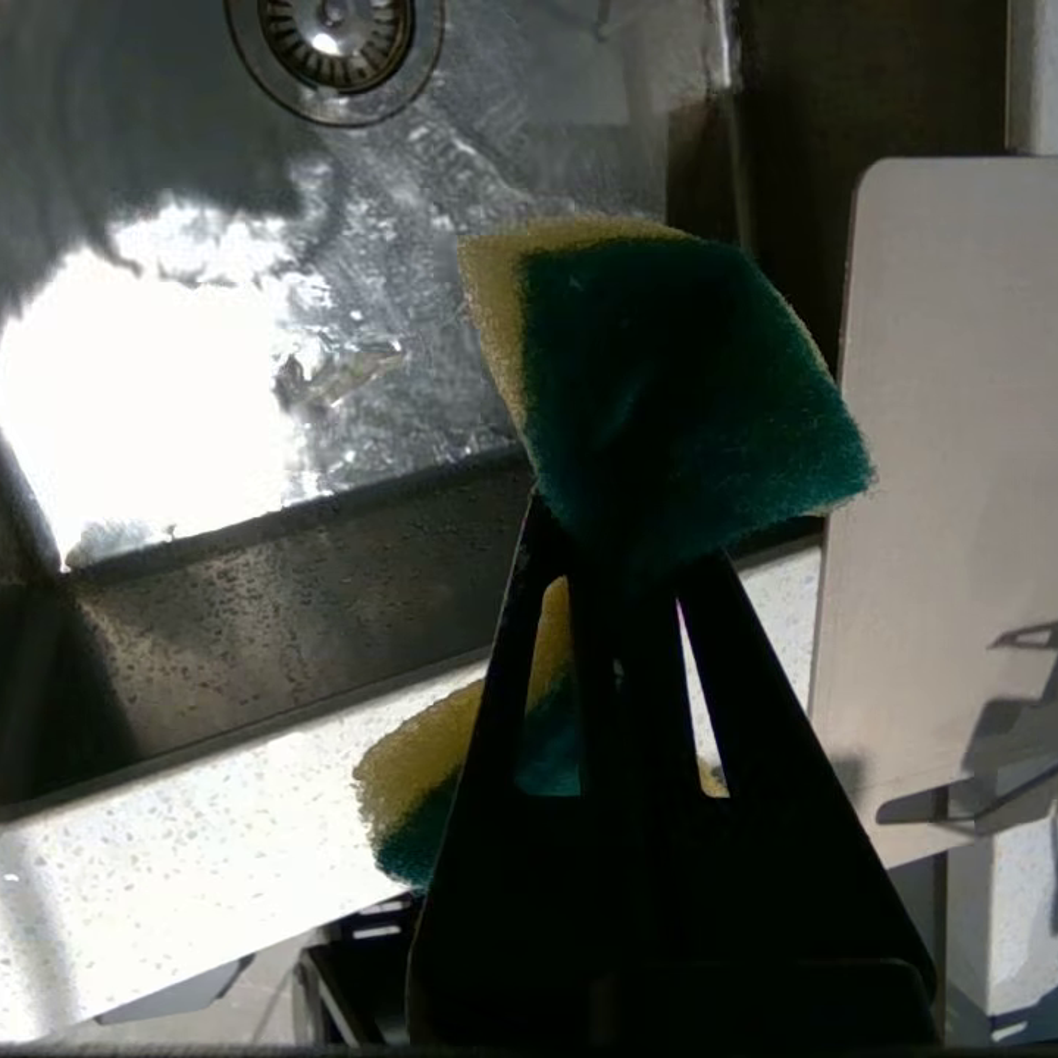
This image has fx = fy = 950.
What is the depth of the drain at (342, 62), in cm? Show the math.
Actual span ≈ 10.2 cm
Edge pixels: (246, 62), (434, 62)
Span in pixels = 434 - 246 = 188 px
Depth = focal length · actual span / span in pixels = 950 · 10.2 / 188 = 51.5 cm
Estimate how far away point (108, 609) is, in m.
0.509
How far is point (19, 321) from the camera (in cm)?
49.1
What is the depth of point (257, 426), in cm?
55.4
